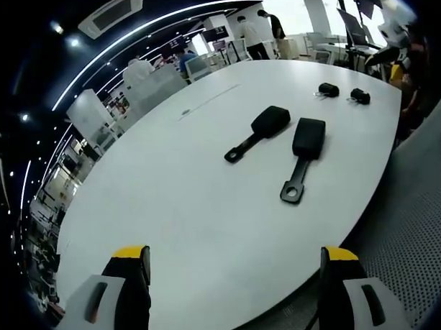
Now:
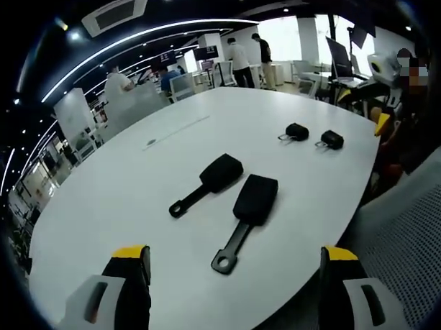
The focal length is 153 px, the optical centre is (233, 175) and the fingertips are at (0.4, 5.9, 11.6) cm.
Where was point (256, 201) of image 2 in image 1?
[311, 138]
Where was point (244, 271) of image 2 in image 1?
[312, 199]
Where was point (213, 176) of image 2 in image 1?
[263, 125]
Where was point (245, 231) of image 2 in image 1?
[306, 164]
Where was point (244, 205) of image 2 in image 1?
[302, 140]
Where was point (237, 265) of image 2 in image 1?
[304, 194]
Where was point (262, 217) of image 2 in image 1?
[319, 151]
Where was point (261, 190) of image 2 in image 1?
[314, 129]
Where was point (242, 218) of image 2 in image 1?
[300, 155]
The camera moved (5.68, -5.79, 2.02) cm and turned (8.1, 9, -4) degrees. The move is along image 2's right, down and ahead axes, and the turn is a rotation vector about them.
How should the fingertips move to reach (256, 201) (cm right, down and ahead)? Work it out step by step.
In image 1: (311, 138)
Lens distortion: too large to triangulate
Estimated depth ~ 21.0 cm
Right of the camera = (x - centre x) * depth / focal length = (256 - 233) * 21.0 / 153 = 3.2 cm
Down from the camera = (y - centre y) * depth / focal length = (201 - 175) * 21.0 / 153 = 3.6 cm
Offset = (right, down, depth) - fingertips = (3.2, 3.6, 21.0) - (0.4, 5.9, 11.6) = (2.8, -2.3, 9.4) cm
If I closed now, would that point be between the fingertips? no
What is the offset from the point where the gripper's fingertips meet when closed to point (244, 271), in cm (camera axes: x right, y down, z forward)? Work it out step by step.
In image 1: (312, 199)
Lens distortion: too large to triangulate
Estimated depth ~ 16.6 cm
Right of the camera ~ 1.4 cm
Down from the camera ~ 12.2 cm
Offset = (right, down, depth) - fingertips = (1.4, 12.2, 16.6) - (0.4, 5.9, 11.6) = (1.0, 6.3, 5.0) cm
If I closed now, would that point be between the fingertips? no
